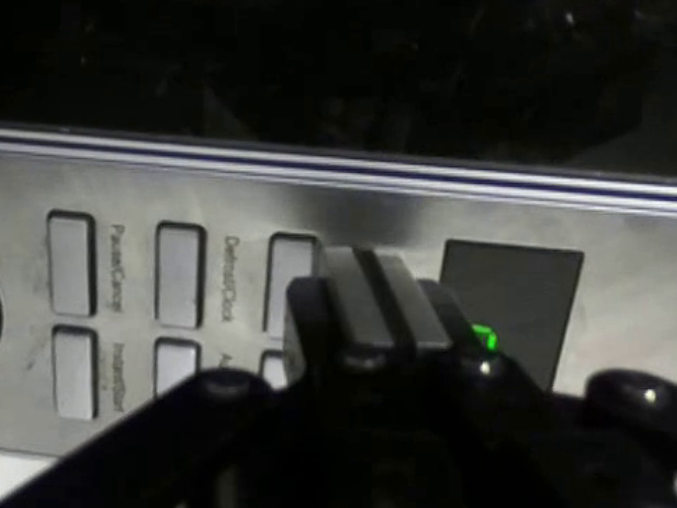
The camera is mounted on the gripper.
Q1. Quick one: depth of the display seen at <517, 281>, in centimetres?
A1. 19.1 centimetres

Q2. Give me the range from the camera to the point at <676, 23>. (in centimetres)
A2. 16.8 centimetres

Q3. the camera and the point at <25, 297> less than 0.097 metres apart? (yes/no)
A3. no

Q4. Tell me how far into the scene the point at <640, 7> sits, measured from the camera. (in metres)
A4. 0.167 metres

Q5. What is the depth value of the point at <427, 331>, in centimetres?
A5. 14.2 centimetres

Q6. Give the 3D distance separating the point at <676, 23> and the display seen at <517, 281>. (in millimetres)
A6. 51 millimetres

